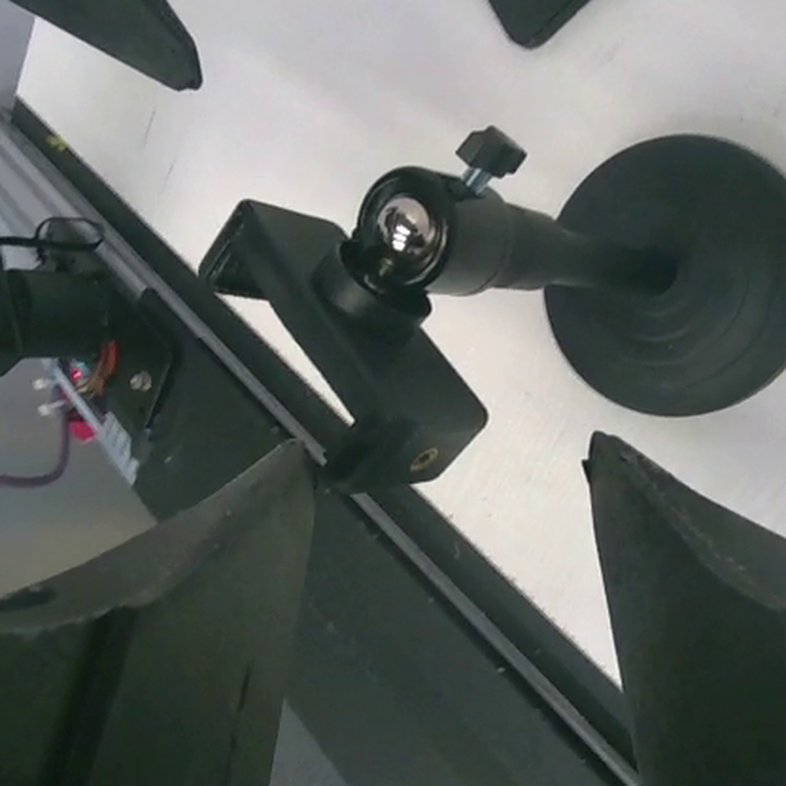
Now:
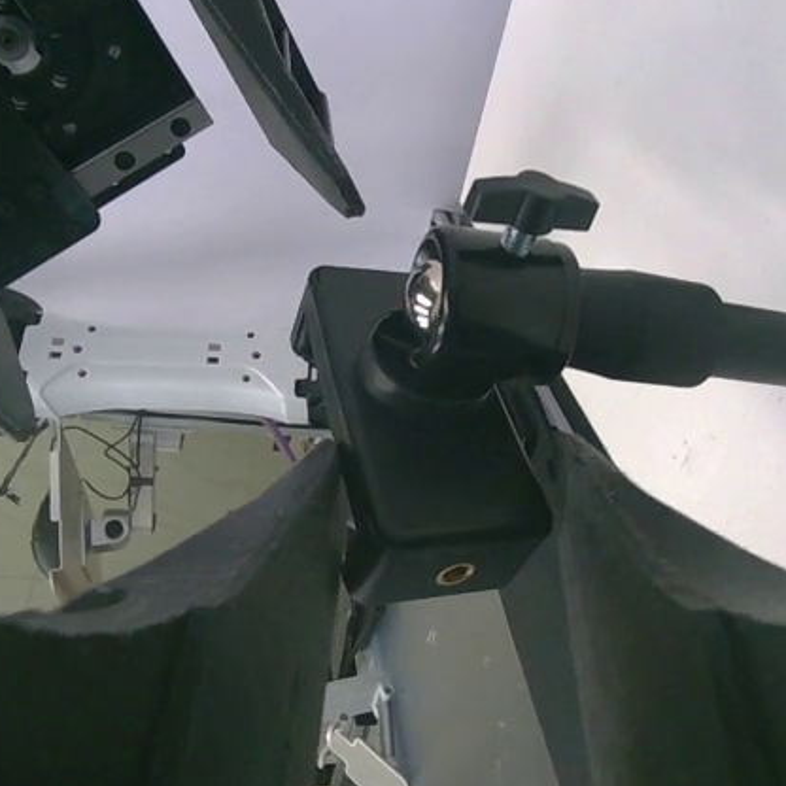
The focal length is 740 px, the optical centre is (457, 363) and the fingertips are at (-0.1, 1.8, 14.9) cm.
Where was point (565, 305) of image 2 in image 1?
[506, 233]
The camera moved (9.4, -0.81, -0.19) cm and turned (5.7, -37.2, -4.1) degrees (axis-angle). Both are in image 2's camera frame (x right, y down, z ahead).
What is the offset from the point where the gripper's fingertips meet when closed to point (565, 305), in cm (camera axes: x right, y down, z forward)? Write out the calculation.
Match in image 1: (506, 233)
Lens distortion: small
Corrected for the turn = (506, 233) rotated by (-5.7, 37.2, 4.1) degrees = (1105, 308)
Disparity in x = 1105 - 565 = 540 px
Pixels from centre = 1105 - 457 = 648 px
Depth = (focal length * move right - pixels from centre * move ahead) / disparity = (740 * 9.4 - 648 * (-0.19)) / 540 = (6956 - (-123.12)) / 540 = 7079.12 / 540 = 13.1 cm
Right of the camera = (x - centre x) * depth / focal length = (565 - 457) * 13.1 / 740 = 1.9 cm
Down from the camera = (y - centre y) * depth / focal length = (305 - 363) * 13.1 / 740 = -1.0 cm
From the fingertips = (right, down, depth) - fingertips = (1.9, -1.0, 13.1) - (-0.1, 1.8, 14.9) = (2.0, -2.8, -1.8) cm
Between the fingers? no
